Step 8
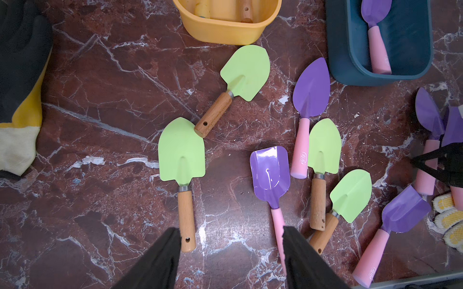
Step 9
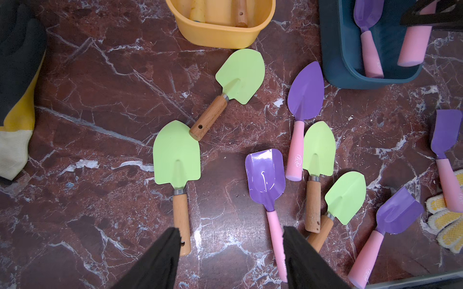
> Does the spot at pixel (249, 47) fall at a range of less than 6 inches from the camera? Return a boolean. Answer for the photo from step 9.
false
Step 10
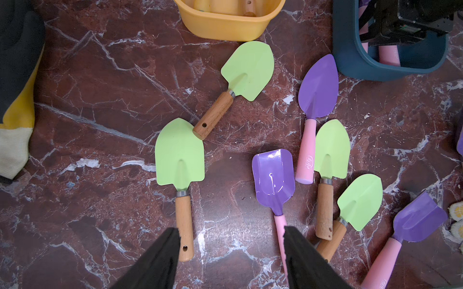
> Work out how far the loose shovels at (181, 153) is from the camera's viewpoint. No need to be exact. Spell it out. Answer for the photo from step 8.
eleven inches
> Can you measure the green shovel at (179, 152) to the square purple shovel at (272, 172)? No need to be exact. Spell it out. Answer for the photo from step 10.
six inches
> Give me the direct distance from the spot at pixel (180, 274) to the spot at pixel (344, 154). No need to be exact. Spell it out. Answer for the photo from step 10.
thirteen inches
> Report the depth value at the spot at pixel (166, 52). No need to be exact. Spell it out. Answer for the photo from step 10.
ten inches
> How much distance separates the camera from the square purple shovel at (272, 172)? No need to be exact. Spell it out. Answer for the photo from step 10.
ten inches
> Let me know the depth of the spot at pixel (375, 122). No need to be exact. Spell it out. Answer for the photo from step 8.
thirteen inches
